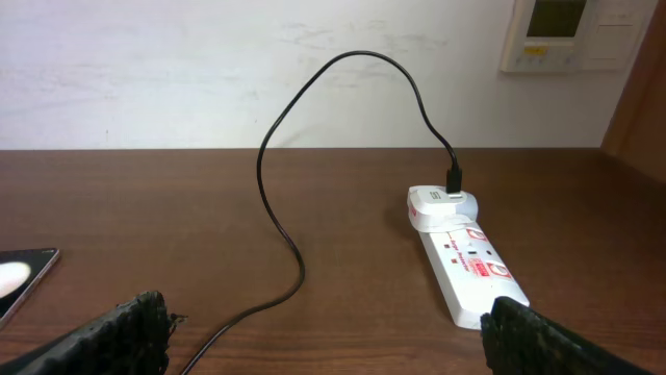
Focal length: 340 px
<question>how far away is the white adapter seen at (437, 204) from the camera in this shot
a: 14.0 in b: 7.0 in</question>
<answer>a</answer>
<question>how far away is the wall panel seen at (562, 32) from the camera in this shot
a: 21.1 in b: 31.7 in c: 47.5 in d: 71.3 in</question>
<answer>a</answer>
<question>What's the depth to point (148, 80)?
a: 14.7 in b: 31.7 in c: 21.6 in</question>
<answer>c</answer>
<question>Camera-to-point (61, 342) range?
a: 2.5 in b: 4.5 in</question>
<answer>a</answer>
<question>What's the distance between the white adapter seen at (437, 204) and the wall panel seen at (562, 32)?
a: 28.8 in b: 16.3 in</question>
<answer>b</answer>
